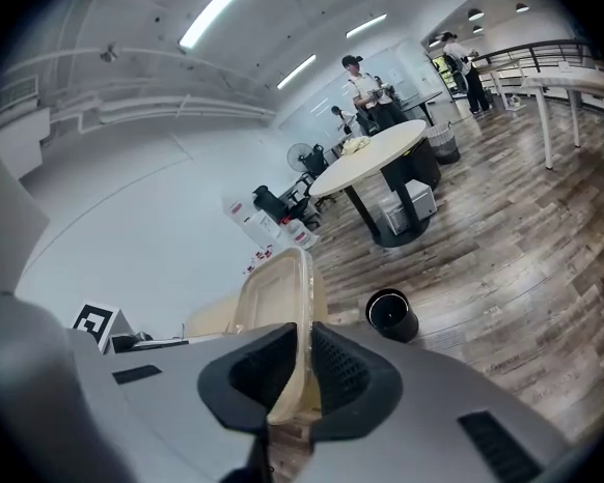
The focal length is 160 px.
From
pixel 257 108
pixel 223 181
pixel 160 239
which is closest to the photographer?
pixel 160 239

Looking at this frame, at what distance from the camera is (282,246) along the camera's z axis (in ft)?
7.803

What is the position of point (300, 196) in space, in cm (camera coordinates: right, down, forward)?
(-3.1, -89.2, 307.3)

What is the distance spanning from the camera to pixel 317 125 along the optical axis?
4638 mm

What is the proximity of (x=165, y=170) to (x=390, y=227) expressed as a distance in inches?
110.02

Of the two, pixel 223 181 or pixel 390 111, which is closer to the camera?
pixel 390 111

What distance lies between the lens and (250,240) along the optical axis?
2.280 metres

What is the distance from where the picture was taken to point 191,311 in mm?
1290

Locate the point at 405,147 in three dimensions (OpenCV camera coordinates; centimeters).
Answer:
(51.7, -47.7, 65.4)

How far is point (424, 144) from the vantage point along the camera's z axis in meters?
1.216

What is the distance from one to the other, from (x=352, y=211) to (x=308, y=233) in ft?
2.421

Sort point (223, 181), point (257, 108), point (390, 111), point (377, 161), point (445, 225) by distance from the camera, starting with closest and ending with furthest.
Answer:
point (377, 161) < point (445, 225) < point (390, 111) < point (223, 181) < point (257, 108)

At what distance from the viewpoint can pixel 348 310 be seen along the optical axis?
1.158m

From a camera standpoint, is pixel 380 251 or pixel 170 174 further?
pixel 170 174

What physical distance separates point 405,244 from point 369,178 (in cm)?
202.4

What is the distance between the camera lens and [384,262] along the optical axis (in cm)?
124.8

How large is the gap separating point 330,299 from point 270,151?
4.370 meters

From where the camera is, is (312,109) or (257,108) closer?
(257,108)

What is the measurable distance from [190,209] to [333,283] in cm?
190.9

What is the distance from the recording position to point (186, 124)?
2.205 metres

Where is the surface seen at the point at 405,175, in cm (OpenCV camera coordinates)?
(101.7, -66.0, 135.3)

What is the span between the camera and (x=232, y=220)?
2.196 meters

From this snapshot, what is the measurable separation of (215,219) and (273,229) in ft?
2.773
